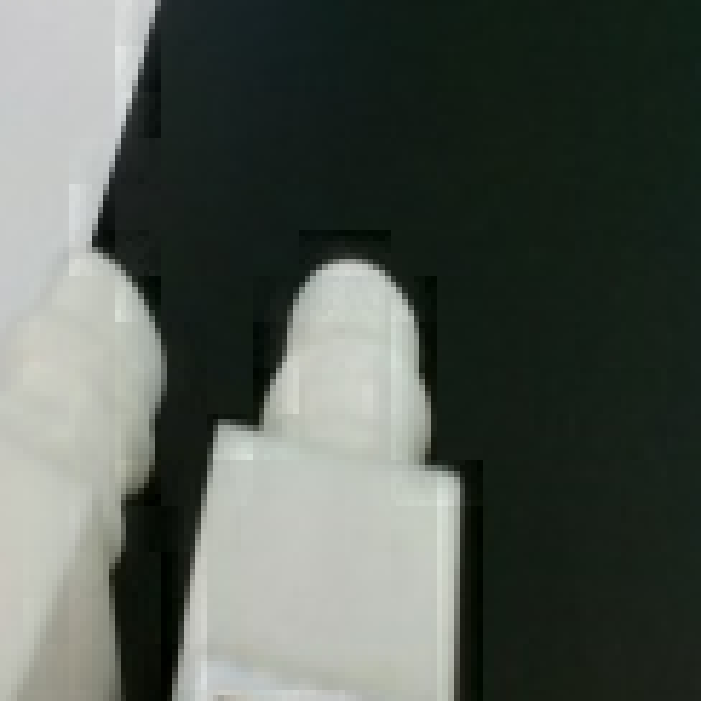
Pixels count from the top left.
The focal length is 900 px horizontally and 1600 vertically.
i need the depth for pixel (89, 686)
111mm.
Judging by depth only, is pixel (169, 43) nearer to the viewer than pixel (192, 657)? Yes or no?
No.
how much further back is pixel (123, 77) compared to pixel (261, 370)
32mm.
Tell me the distance from the viewpoint to pixel (456, 89).
195mm.
From where this photo was taken, how far away is pixel (537, 158)?
187mm.
What's the 3D distance pixel (537, 158) to pixel (123, 77)?
86mm.
